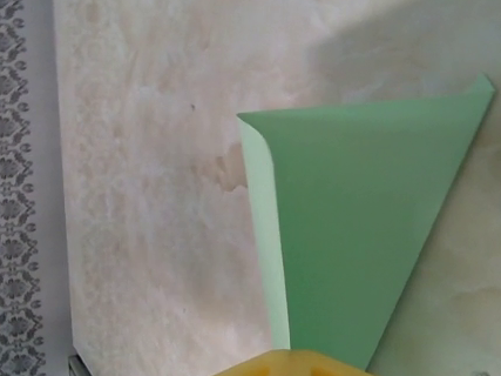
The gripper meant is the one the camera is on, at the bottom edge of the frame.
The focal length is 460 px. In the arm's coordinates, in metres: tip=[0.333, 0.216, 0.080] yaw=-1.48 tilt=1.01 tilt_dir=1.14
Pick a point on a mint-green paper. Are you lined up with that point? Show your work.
Mint-green paper: pixel (351, 181)
Going straight down, the gripper lands at: (485, 316)
Gap right in the image ≈ -0.011 m
Gap up in the image ≈ 0.039 m
Image right, in the arm's axes = (cos(yaw), sin(yaw)) = (cos(-1.48), sin(-1.48)) = (0.091, -0.996)
Image up, in the arm's axes = (-sin(yaw), cos(yaw)) = (0.996, 0.091)
Move = gap right · image right + gap up · image up = -0.011 · (0.091, -0.996) + 0.039 · (0.996, 0.091) = (0.038, 0.015) m
New position = tip + move = (0.333, 0.216) + (0.038, 0.015) = (0.371, 0.231) m
Distance to move = √(0.038² + 0.015²) = 0.041 m
Lined up (within 0.02 m)? 0.041 ≥ 0.02, so no
